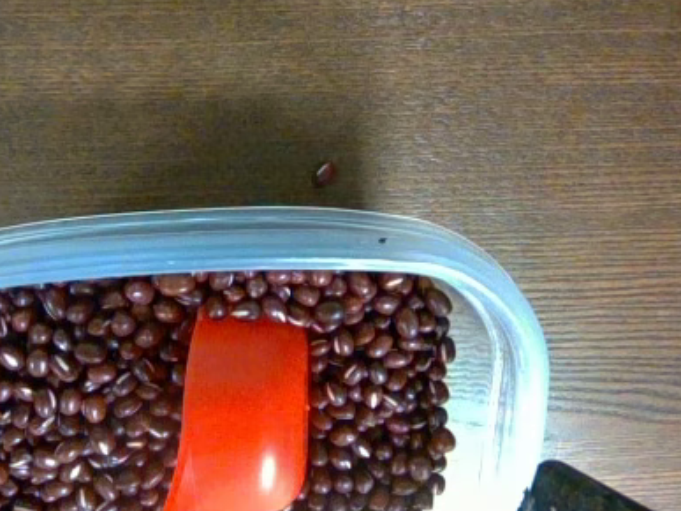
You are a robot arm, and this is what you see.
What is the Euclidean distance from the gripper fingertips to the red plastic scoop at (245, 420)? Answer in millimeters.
43 mm.
